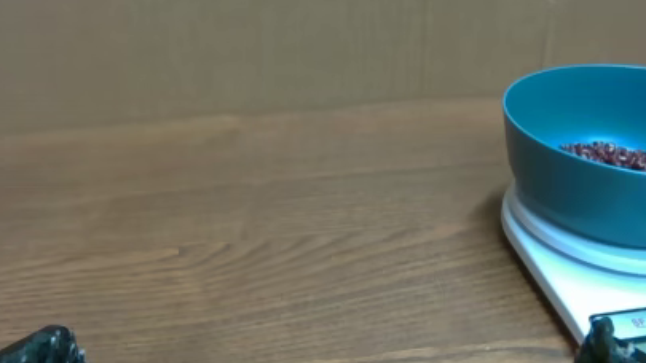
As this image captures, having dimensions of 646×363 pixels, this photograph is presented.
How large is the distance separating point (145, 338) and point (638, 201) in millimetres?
297

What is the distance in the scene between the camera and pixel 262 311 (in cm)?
33.8

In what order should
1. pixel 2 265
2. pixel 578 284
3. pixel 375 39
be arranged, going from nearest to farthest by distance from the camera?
pixel 578 284, pixel 2 265, pixel 375 39

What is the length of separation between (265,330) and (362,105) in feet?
1.160

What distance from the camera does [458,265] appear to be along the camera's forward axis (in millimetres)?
364

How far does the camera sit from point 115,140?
1.873 ft

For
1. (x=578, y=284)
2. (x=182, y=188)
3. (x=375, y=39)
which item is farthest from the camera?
(x=375, y=39)

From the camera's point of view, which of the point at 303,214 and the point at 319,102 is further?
the point at 319,102

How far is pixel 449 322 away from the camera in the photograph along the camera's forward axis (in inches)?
12.57

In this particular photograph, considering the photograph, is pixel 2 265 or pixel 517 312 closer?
pixel 517 312

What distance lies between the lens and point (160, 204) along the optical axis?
0.456 m

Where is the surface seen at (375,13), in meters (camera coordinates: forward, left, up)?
(0.572, -0.059, 0.187)

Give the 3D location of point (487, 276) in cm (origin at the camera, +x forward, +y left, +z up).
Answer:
(35.2, -11.2, -6.5)

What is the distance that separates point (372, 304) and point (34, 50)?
47.1 centimetres

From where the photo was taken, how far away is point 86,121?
0.611m

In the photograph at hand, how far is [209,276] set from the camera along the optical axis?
370mm

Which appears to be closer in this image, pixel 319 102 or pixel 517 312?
pixel 517 312

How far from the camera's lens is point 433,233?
396mm

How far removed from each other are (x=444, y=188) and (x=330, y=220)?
10.6 cm

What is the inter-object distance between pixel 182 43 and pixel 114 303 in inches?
12.69

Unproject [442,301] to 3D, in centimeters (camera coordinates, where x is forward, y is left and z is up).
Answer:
(33.4, -7.7, -7.8)

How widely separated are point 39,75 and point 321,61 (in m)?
0.316

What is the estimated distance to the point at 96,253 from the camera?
1.315 ft
